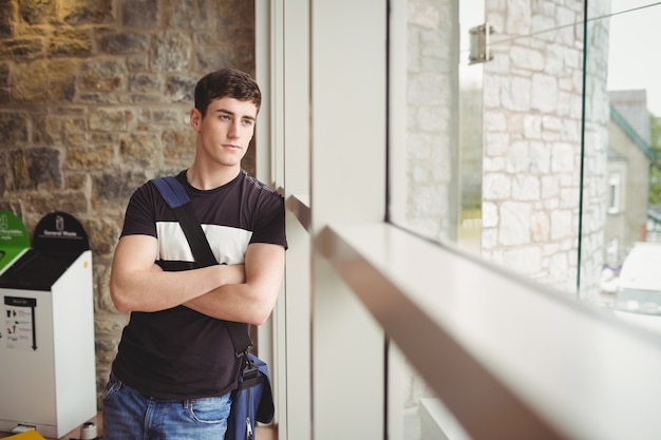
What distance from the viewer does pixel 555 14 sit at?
52cm

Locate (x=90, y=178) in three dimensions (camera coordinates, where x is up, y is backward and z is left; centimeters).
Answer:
(28, -422, 165)

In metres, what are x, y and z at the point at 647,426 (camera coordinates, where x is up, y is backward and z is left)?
(-0.08, -0.24, -0.12)

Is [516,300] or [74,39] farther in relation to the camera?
[74,39]

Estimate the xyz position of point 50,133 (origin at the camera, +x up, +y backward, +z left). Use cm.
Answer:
(59, -422, 192)

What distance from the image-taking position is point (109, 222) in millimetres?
4227

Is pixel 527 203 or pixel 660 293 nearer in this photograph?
pixel 660 293

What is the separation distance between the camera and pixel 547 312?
0.43 meters

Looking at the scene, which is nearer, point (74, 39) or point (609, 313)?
point (609, 313)

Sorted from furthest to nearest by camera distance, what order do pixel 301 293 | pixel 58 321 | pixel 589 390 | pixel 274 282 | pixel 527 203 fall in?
pixel 58 321, pixel 301 293, pixel 274 282, pixel 527 203, pixel 589 390

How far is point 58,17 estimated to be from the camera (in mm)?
4141

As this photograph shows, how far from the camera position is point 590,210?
437 mm

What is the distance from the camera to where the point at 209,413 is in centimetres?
194

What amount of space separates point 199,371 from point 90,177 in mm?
2711

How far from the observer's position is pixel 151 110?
4.19 metres

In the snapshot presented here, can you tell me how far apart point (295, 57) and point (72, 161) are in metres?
2.44

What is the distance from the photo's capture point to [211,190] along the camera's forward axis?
205 centimetres

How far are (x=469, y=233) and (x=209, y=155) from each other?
1.47 m

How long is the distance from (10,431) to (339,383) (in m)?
3.71

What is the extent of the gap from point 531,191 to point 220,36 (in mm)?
3940

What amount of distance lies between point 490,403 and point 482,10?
1.62 feet

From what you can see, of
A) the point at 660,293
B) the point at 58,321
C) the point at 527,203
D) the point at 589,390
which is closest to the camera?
the point at 589,390

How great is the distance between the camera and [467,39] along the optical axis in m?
0.75
